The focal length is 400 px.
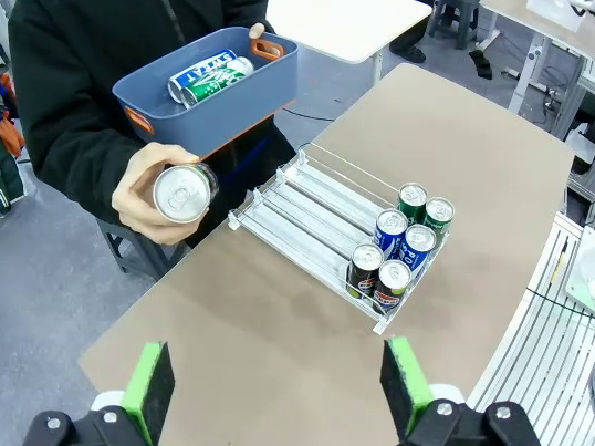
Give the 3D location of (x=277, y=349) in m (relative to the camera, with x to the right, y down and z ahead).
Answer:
(-0.034, 0.220, 0.672)

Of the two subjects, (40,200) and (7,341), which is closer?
(7,341)

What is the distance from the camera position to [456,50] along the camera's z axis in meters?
2.79

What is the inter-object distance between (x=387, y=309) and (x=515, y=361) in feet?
1.25

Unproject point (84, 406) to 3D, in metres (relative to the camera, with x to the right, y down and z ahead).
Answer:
(-0.886, 0.776, 1.381)

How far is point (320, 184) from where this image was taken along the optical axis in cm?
86.7

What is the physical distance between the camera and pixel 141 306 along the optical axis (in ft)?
2.37

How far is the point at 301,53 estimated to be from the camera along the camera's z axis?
2.71 m

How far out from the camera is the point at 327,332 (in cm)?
68.6

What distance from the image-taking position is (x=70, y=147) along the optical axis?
1.787 ft

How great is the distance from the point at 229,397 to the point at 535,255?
2.229ft

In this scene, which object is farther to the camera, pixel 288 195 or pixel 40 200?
pixel 40 200

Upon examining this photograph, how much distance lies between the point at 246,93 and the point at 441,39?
2949 mm

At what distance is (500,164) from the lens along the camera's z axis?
2.932ft

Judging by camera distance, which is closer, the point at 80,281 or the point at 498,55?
the point at 80,281

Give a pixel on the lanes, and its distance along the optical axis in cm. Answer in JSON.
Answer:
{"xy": [299, 204], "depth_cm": 83.9}

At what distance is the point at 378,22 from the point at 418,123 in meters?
0.58

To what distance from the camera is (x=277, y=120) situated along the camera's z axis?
2324mm
